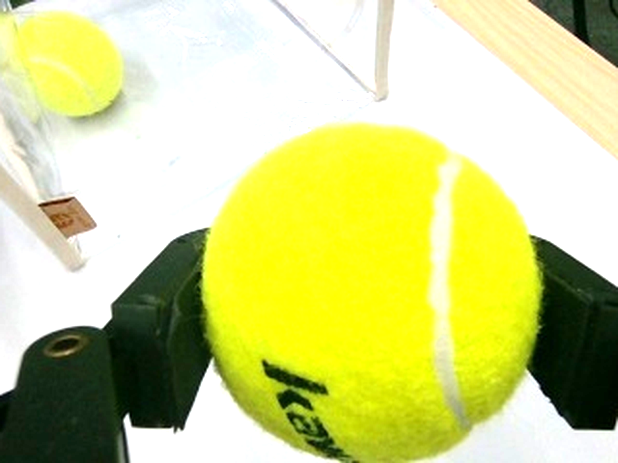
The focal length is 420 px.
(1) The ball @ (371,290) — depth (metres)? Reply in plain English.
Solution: Approximately 0.057 m.
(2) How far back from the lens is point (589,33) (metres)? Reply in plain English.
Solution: Close to 1.196 m.
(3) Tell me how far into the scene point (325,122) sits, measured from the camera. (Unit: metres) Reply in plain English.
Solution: That's 0.307 m.
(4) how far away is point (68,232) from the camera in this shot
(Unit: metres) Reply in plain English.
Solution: The camera is 0.242 m from point (68,232).
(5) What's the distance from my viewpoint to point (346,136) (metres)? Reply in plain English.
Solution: Looks like 0.070 m.
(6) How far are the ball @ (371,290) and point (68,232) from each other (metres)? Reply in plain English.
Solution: Best guess: 0.235 m.
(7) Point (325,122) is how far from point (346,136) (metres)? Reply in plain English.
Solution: My estimate is 0.246 m.
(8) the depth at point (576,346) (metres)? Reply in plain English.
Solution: Estimated at 0.070 m.
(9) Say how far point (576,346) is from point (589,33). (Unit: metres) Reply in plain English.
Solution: Roughly 1.495 m in a straight line.
